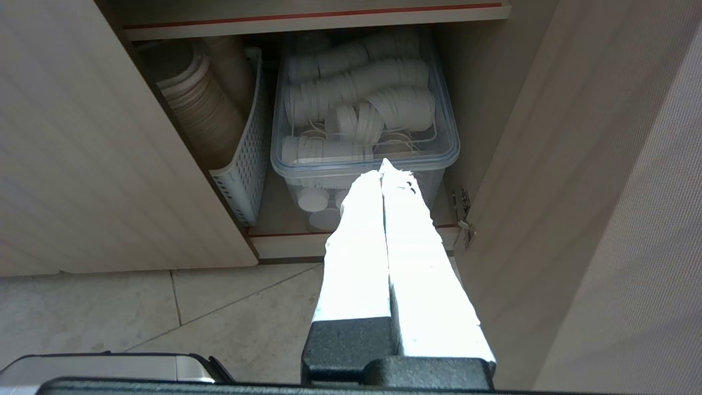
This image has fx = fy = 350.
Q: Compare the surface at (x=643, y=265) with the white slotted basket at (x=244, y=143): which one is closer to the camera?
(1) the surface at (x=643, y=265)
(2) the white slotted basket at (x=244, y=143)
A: 1
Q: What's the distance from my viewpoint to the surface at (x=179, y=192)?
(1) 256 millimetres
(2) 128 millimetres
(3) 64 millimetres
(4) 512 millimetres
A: 4
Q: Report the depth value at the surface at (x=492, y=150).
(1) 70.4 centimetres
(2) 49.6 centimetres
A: 2
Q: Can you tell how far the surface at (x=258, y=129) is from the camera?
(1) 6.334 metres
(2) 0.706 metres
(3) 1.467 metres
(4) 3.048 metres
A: 2
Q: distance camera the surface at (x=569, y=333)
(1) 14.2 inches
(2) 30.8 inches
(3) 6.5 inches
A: 1
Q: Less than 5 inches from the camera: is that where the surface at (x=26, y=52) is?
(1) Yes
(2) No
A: 2
